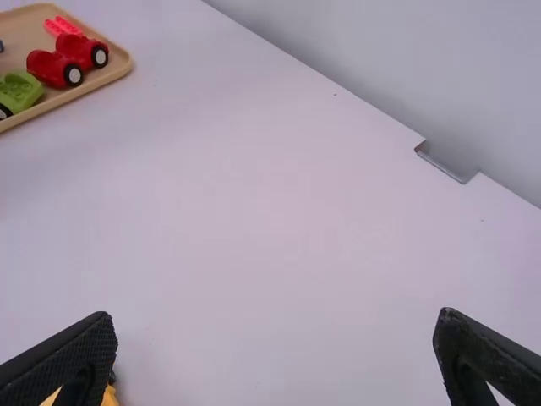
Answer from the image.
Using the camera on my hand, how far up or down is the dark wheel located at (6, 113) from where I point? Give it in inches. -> Moving 0.3 inches up aligns it.
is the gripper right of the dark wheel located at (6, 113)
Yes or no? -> yes
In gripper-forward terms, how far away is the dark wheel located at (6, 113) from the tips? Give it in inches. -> Something like 11.9 inches.
